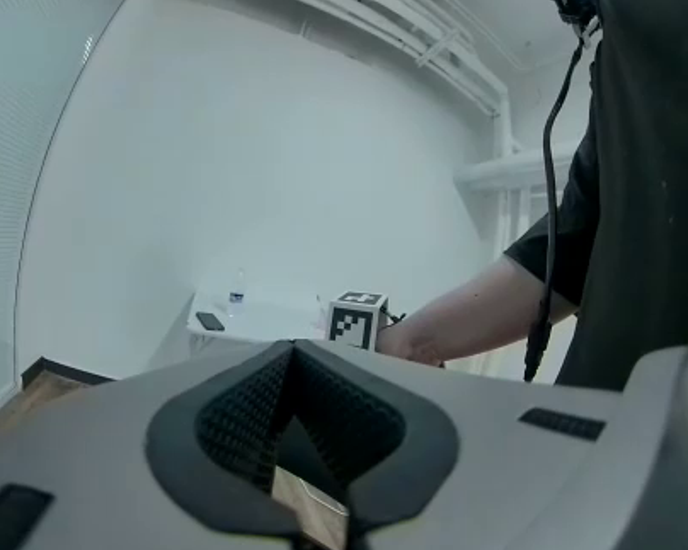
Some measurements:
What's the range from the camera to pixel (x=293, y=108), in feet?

4.6

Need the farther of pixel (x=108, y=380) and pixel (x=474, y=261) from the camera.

pixel (x=474, y=261)

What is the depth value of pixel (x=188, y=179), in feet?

3.9

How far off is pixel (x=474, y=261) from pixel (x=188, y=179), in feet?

8.1

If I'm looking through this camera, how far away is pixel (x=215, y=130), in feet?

3.9

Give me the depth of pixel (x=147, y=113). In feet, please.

3.2

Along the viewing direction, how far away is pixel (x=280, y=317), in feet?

4.2

